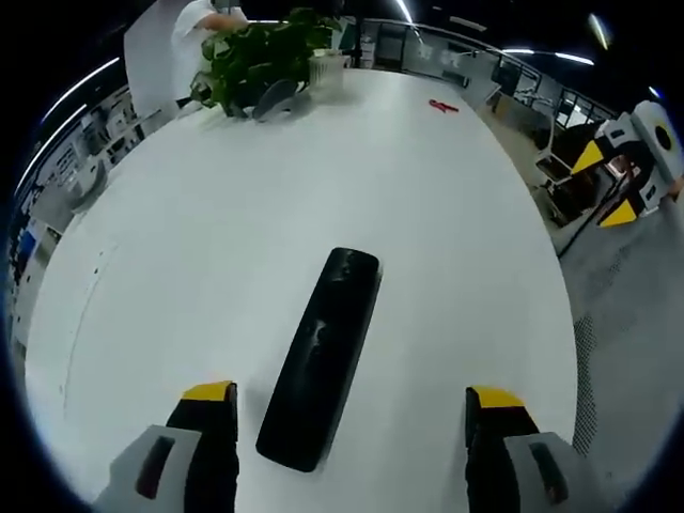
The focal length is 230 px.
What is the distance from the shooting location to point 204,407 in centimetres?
6.6

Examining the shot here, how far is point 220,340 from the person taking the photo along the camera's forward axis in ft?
0.449

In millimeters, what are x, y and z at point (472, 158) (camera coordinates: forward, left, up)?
(297, -195, 193)

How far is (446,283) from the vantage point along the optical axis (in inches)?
6.67

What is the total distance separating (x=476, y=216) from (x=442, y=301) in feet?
0.399

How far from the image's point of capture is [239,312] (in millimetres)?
149

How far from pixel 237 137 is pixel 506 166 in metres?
0.489

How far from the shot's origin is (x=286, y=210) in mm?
205

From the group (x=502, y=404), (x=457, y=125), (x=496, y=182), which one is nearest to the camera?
(x=502, y=404)

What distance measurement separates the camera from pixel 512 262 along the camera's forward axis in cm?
18.6

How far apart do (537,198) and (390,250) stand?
239.1 cm

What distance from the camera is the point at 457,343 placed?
0.472 feet

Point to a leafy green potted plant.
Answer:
(257, 64)

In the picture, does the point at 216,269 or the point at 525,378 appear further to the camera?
the point at 216,269

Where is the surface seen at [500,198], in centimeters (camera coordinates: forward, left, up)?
(24.3, -19.7, 10.5)

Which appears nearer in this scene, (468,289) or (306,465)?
(306,465)

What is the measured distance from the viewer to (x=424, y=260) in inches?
7.11

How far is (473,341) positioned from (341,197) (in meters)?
0.178
